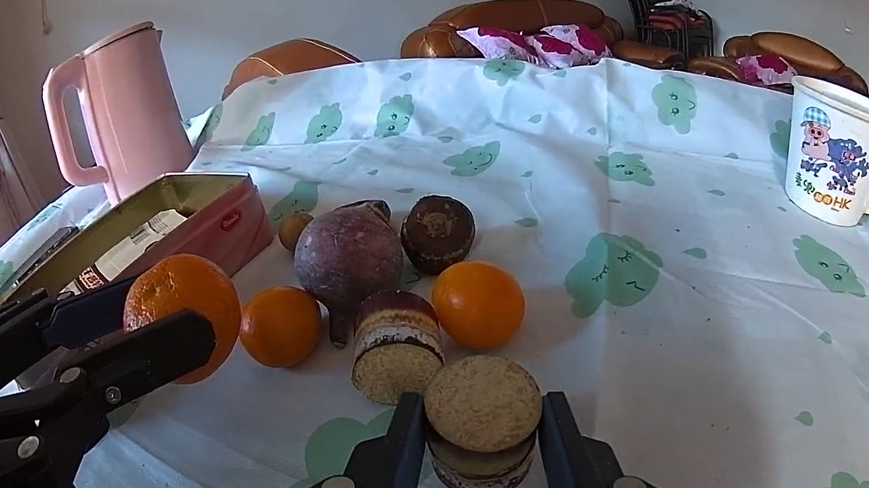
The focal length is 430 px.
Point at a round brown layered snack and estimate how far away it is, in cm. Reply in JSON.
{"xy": [483, 401], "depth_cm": 11.5}
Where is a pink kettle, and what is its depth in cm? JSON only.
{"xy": [131, 115], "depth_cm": 36.1}
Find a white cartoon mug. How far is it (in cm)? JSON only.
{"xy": [823, 153], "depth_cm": 22.4}
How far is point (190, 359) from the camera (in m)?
0.106
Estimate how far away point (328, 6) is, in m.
2.051
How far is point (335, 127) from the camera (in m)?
0.442
